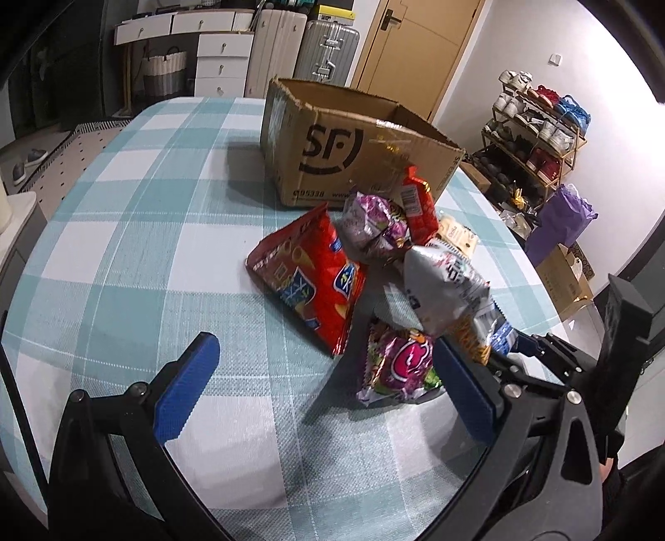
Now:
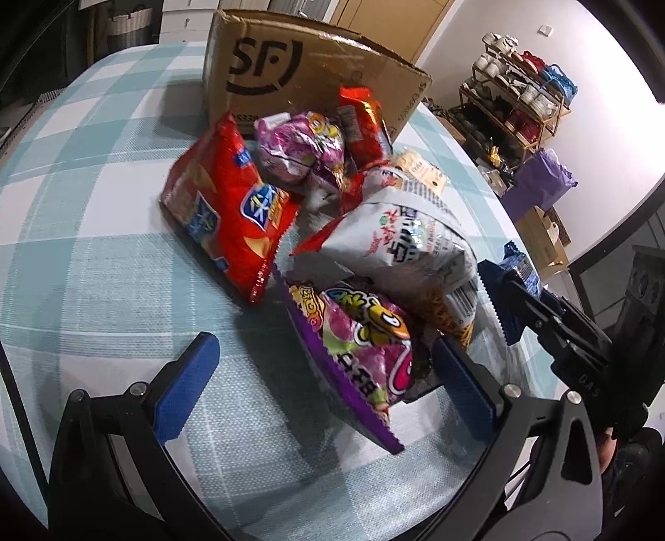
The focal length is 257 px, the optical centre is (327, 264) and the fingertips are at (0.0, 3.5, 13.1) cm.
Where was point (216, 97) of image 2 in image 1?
[288, 174]
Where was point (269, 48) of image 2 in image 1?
[336, 135]
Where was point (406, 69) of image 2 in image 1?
[443, 147]
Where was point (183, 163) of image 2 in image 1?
[276, 240]
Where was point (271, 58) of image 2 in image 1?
[337, 143]
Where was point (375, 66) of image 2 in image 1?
[420, 147]
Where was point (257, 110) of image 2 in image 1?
[323, 187]
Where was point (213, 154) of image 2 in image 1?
[311, 240]
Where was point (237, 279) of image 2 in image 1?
[326, 334]
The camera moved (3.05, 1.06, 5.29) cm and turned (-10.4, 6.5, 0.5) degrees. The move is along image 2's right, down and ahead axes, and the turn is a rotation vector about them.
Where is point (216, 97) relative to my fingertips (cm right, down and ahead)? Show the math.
Match in image 1: (288, 174)
Lens distortion: too large to triangulate
Depth ≈ 17.9 cm
Right of the camera ≈ -10.0 cm
Down from the camera ≈ -15.0 cm
From the fingertips = (right, down, depth) - fingertips = (-10.0, -15.0, 17.9) - (0.0, 3.5, 13.1) = (-10.0, -18.5, 4.8) cm
If I closed now, would that point be between the fingertips? no
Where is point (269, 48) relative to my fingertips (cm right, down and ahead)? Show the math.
Match in image 1: (336, 135)
Lens distortion: too large to triangulate
Depth ≈ 15.0 cm
Right of the camera ≈ -4.8 cm
Down from the camera ≈ -17.7 cm
From the fingertips = (right, down, depth) - fingertips = (-4.8, -17.7, 15.0) - (0.0, 3.5, 13.1) = (-4.8, -21.2, 1.9) cm
If I closed now, would that point be between the fingertips? no
